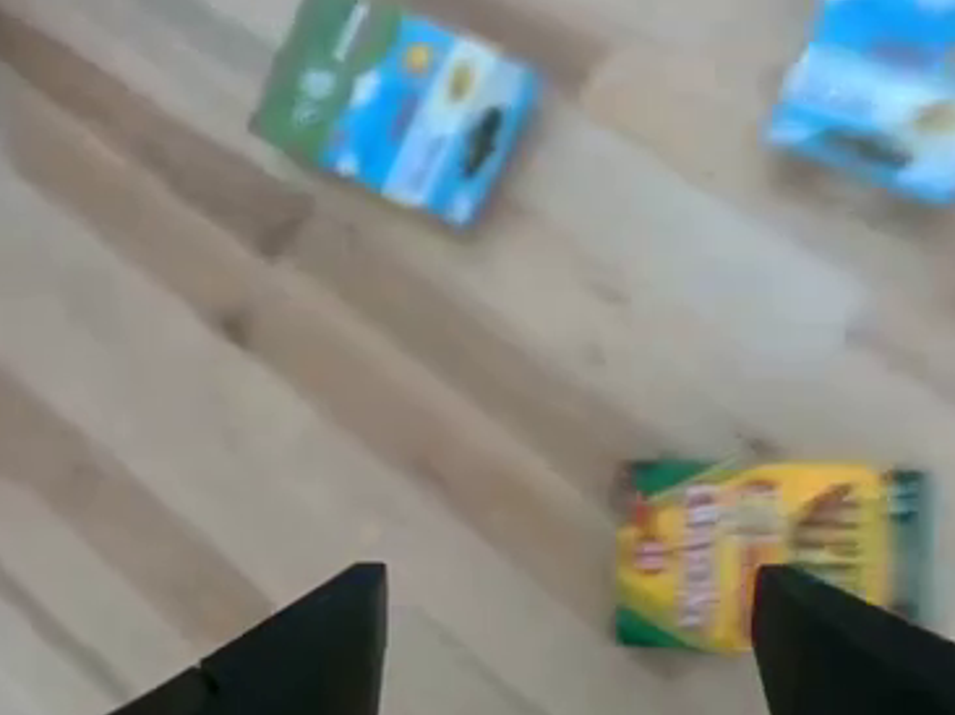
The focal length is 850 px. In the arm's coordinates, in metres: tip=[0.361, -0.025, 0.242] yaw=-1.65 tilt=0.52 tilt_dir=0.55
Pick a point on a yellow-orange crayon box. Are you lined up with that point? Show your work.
Yellow-orange crayon box: pixel (718, 517)
Going straight down, the gripper lands at: (707, 531)
Error right in the picture ≈ 0.004 m
Error up in the picture ≈ 0.005 m
Picture right, in the arm's axes = (cos(yaw), sin(yaw)) = (cos(-1.65), sin(-1.65)) = (-0.079, -0.997)
Picture up, in the arm's axes = (-sin(yaw), cos(yaw)) = (0.997, -0.079)
Move = error right * picture right + error up * picture up = 0.004 * (-0.079, -0.997) + 0.005 * (0.997, -0.079) = (0.005, -0.004) m
Goal = tip + move = (0.361, -0.025) + (0.005, -0.004) = (0.366, -0.029) m
Distance to move = sqrt(0.005^2 + (-0.004)^2) = 0.006 m
Lined up (within 0.02 m)? 0.006 < 0.02, so yes
